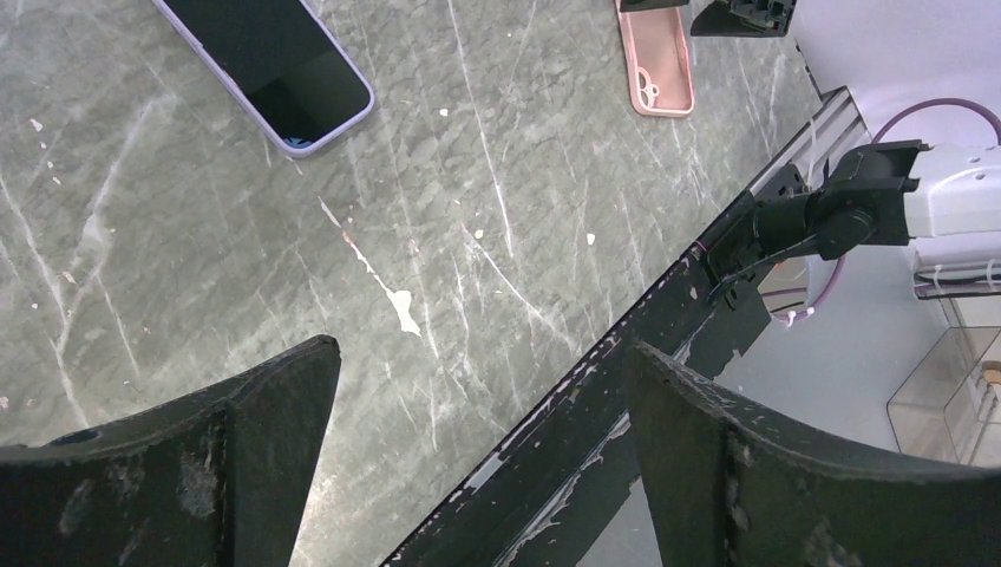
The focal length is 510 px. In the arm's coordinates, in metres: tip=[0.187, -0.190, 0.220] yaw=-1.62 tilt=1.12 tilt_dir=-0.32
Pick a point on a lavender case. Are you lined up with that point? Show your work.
Lavender case: at (293, 150)
Spot straight below the gripper: (336, 357)
Error right in the picture ≈ -0.037 m
Error up in the picture ≈ 0.127 m
Picture right, in the arm's axes = (cos(yaw), sin(yaw)) = (cos(-1.62), sin(-1.62)) = (-0.049, -0.999)
Picture up, in the arm's axes = (-sin(yaw), cos(yaw)) = (0.999, -0.049)
Move = error right · picture right + error up · picture up = -0.037 · (-0.049, -0.999) + 0.127 · (0.999, -0.049) = (0.129, 0.031) m
New position = tip + move = (0.187, -0.190) + (0.129, 0.031) = (0.316, -0.159) m
Length of the move = √(0.129² + 0.031²) = 0.133 m
Lined up (within 0.02 m)? 0.133 ≥ 0.02, so no
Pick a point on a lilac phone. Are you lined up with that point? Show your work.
Lilac phone: at (262, 41)
Spot straight below the gripper: (336, 357)
Error right in the picture ≈ -0.062 m
Error up in the picture ≈ 0.193 m
Picture right, in the arm's axes = (cos(yaw), sin(yaw)) = (cos(-1.62), sin(-1.62)) = (-0.049, -0.999)
Picture up, in the arm's axes = (-sin(yaw), cos(yaw)) = (0.999, -0.049)
Move = error right · picture right + error up · picture up = -0.062 · (-0.049, -0.999) + 0.193 · (0.999, -0.049) = (0.196, 0.052) m
New position = tip + move = (0.187, -0.190) + (0.196, 0.052) = (0.383, -0.138) m
Length of the move = √(0.196² + 0.052²) = 0.203 m
Lined up (within 0.02 m)? 0.203 ≥ 0.02, so no
